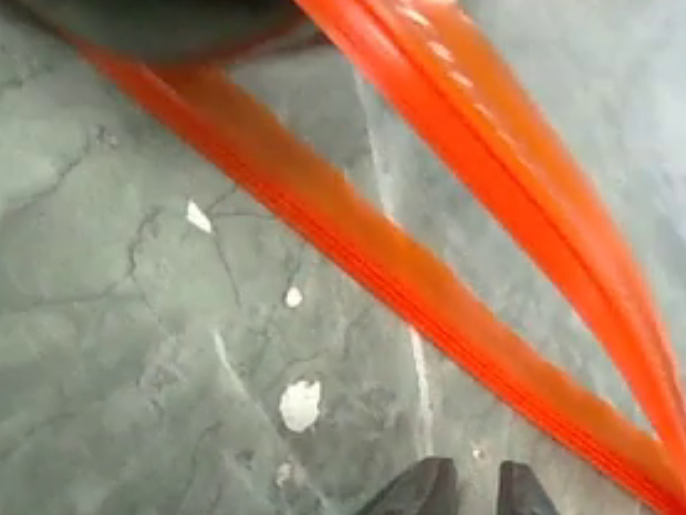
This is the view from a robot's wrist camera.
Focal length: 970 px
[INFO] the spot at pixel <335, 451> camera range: 13.9 cm
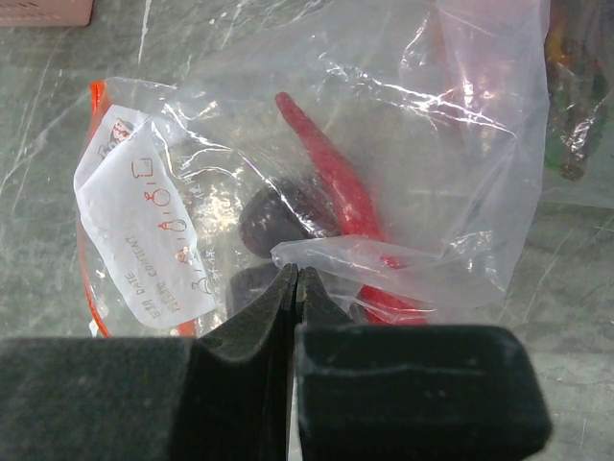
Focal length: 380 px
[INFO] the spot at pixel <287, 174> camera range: 21.7 cm
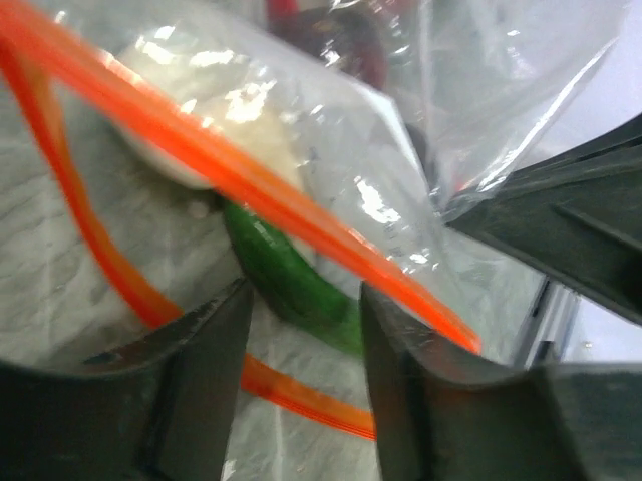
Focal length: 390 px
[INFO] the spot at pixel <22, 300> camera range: 10.3 cm
